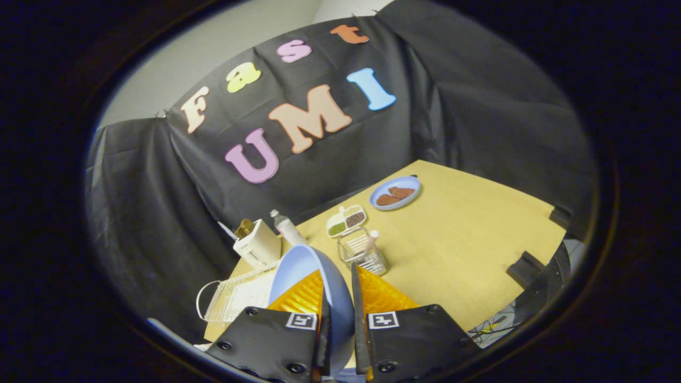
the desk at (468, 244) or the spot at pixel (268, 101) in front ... the desk at (468, 244)
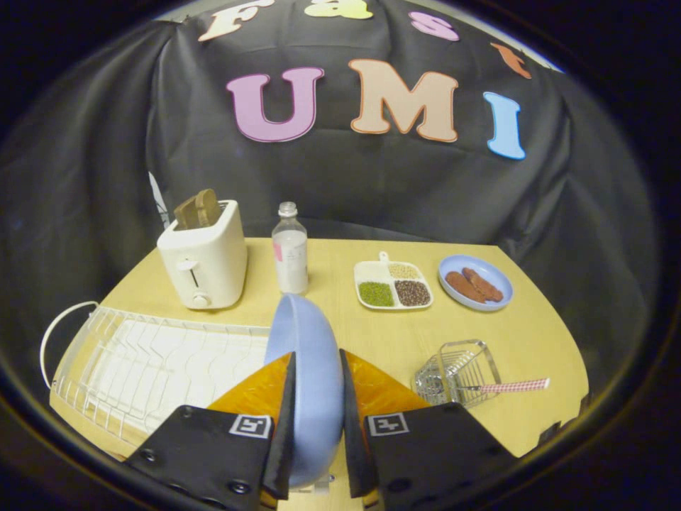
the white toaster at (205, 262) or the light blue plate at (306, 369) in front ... the light blue plate
